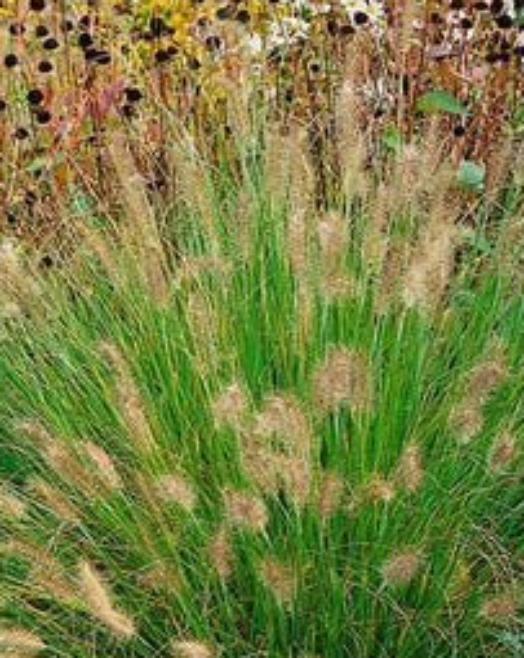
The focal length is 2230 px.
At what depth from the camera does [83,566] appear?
309 cm

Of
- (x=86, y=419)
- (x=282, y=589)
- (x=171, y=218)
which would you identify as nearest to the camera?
(x=282, y=589)

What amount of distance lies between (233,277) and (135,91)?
0.94 meters

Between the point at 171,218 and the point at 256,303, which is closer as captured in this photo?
the point at 256,303

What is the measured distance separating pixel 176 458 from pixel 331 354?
1.42 feet

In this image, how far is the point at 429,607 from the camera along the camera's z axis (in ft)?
11.2

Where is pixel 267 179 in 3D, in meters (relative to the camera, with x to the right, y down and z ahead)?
(0.01, -0.26, 3.87)

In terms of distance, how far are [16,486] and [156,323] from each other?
0.39 meters

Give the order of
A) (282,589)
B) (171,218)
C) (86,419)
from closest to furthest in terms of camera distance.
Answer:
(282,589) < (86,419) < (171,218)

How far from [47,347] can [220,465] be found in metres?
0.52

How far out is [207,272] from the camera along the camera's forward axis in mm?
3889

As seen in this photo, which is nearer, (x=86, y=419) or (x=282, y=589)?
(x=282, y=589)

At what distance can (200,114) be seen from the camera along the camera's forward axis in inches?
186

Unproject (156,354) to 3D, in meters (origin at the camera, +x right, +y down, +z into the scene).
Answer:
(-0.18, 0.04, 3.78)

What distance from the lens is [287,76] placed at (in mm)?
5161

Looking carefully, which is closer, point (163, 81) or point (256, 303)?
point (256, 303)

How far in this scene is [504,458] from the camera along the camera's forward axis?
3.30 metres

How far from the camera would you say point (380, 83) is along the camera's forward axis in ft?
15.6

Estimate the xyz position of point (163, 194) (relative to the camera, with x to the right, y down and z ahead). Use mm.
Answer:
(-205, -280, 4672)

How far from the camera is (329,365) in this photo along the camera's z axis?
3201mm

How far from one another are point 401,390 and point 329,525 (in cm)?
29

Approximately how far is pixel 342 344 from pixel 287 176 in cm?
46

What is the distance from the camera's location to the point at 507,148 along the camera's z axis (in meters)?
3.90
